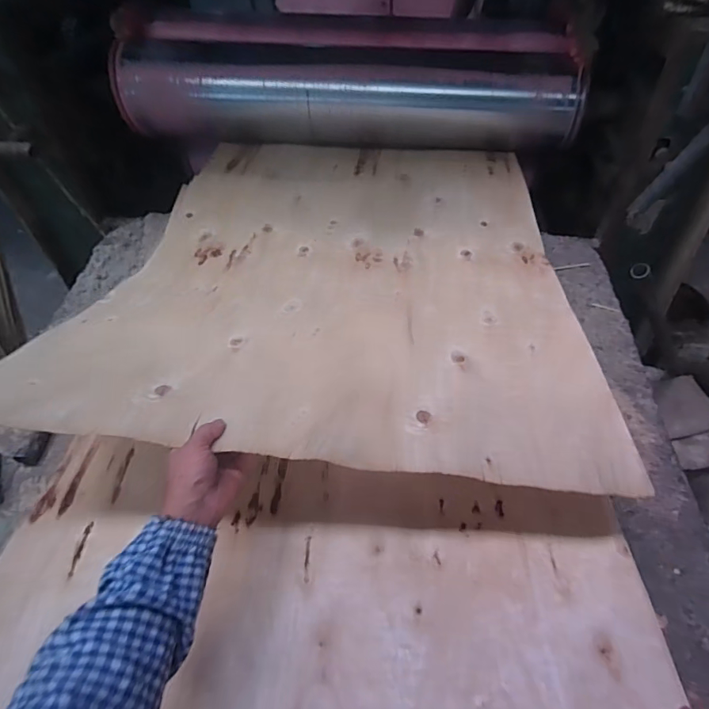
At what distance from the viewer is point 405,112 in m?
1.134

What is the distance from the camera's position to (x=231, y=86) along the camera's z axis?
113.1cm

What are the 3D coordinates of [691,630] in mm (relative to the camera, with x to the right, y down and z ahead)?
(452, 370, 554)

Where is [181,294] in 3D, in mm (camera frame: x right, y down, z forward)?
(-301, -103, 837)

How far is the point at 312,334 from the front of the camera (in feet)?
2.331

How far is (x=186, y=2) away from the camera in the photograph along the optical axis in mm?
1683

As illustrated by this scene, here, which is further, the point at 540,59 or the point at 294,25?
the point at 294,25

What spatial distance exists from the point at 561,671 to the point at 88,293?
3.692 ft

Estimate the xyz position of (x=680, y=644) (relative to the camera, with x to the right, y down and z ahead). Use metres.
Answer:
(0.434, 0.386, 0.550)

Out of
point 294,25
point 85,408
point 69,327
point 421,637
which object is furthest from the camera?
point 294,25

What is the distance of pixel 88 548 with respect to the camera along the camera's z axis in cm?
61.6

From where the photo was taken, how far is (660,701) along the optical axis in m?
0.416

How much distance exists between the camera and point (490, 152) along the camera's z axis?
1179 mm

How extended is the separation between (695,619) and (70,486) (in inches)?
35.19

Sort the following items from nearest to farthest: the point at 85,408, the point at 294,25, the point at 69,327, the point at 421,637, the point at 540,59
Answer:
1. the point at 421,637
2. the point at 85,408
3. the point at 69,327
4. the point at 540,59
5. the point at 294,25

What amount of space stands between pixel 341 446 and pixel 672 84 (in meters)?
0.980

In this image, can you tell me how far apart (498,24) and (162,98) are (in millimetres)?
865

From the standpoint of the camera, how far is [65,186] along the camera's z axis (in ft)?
3.806

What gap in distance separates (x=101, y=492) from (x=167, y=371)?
0.212 meters

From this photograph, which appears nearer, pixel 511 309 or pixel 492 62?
pixel 511 309

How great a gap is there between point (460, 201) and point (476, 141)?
0.743 feet

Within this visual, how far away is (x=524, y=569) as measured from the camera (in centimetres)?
54.3

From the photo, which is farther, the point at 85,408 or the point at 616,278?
the point at 616,278
